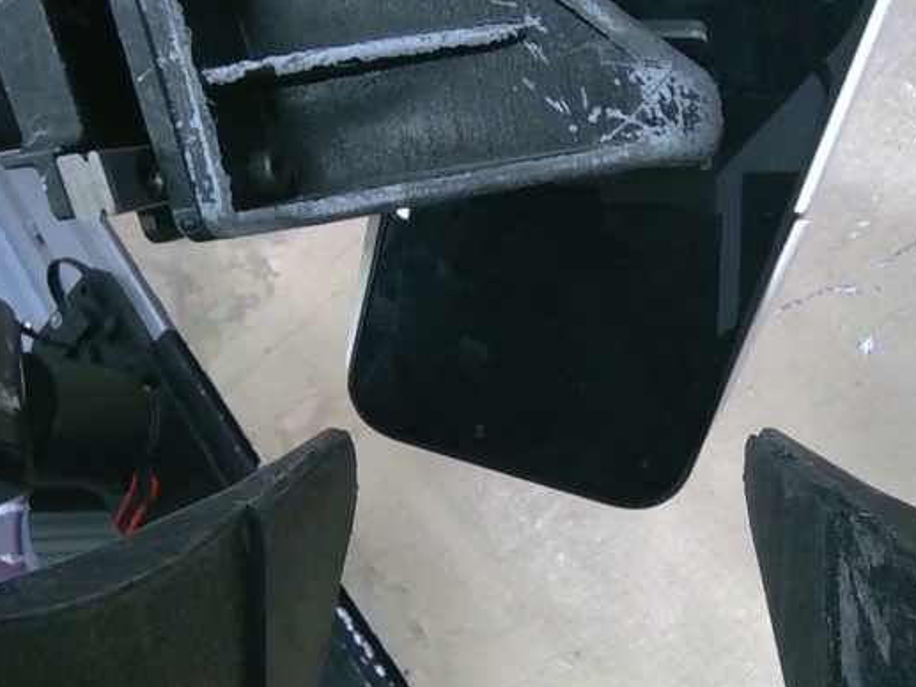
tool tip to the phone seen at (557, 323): 2.4 cm
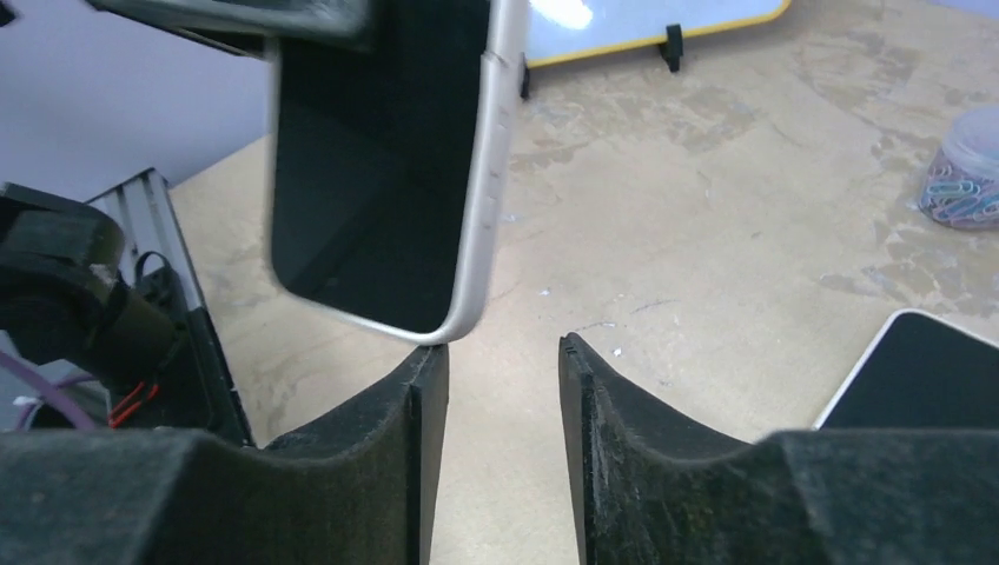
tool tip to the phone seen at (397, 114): 6.8 cm
